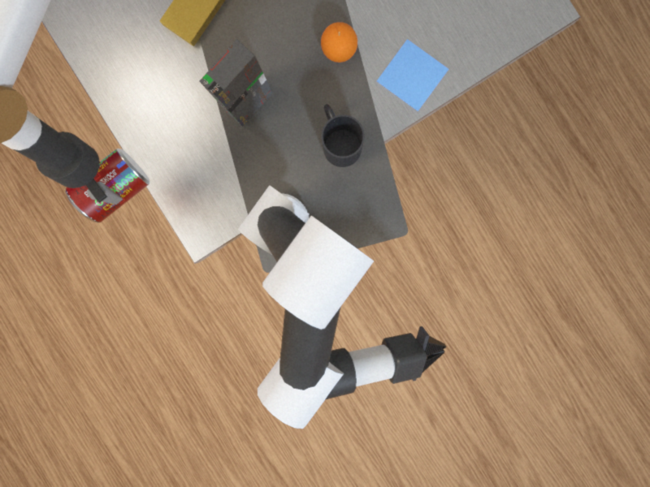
depth from camera for the mug at (342, 139)
(Unit: m) Tell me briefly.
=> It's about 0.880m away.
Is distance camera to the can at (117, 179) smaller than 2m?
=> Yes.
Tell me how far into the scene the box at (237, 83) sits, measured from the camera. (Unit: m) Tell me briefly.
=> 0.725m.
Where along the depth axis is the tile at (412, 75), counting from the camera? (Unit: m) Tell me briefly.
=> Roughly 0.876m.
Tell me the distance from the viewpoint to the surface at (389, 312). (Unit: m) Tell me briefly.
=> Estimated at 1.749m.
Work out whether the surface at (193, 360) or the surface at (340, 151) is the more distant one. Tell me briefly.
=> The surface at (193, 360) is the farther one.
Find the distance between the surface at (374, 391) and the camera. (Unit: m) Tell me briefly.
=> About 1.756m from the camera.
Report the depth value at the surface at (383, 430). (Unit: m) Tell me briefly.
=> About 1.757m from the camera.
